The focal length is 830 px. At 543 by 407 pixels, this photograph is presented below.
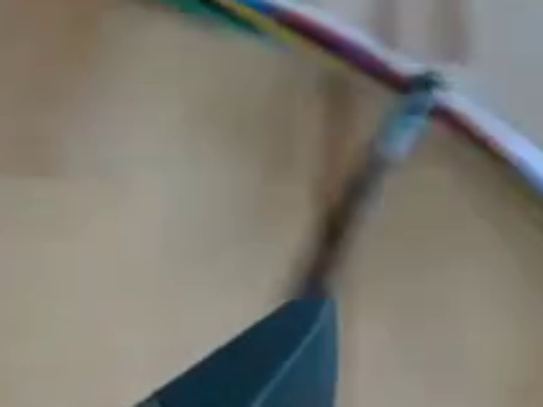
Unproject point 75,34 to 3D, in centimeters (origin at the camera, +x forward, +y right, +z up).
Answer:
(23.0, -5.0, 4.4)

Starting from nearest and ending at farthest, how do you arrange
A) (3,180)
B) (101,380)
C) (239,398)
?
(239,398)
(101,380)
(3,180)

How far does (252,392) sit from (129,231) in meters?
0.13

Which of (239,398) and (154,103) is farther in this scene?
(154,103)

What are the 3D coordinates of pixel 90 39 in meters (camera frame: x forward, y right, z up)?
(0.230, -0.046, 0.043)

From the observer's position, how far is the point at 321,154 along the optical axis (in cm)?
21.5

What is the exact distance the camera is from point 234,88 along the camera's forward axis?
0.22 m

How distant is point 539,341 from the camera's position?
0.631ft

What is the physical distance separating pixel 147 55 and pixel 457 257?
97 mm

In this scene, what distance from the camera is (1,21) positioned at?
231 millimetres

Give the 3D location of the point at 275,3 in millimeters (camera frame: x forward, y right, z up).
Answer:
(237, 2, 56)

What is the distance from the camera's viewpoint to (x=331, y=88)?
0.22 m

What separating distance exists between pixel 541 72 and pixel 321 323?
0.533 ft

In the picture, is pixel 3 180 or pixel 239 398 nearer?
pixel 239 398

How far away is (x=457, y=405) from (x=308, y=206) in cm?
6.0

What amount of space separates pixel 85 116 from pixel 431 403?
11.0cm

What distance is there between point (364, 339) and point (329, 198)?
37 millimetres

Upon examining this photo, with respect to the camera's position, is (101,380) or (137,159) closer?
(101,380)

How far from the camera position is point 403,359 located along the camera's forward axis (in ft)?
0.62

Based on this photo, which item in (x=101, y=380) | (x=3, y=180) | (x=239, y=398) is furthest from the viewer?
(x=3, y=180)

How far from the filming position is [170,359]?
0.19 m

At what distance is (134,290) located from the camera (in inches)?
7.76

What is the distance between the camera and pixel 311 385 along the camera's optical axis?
0.09 metres
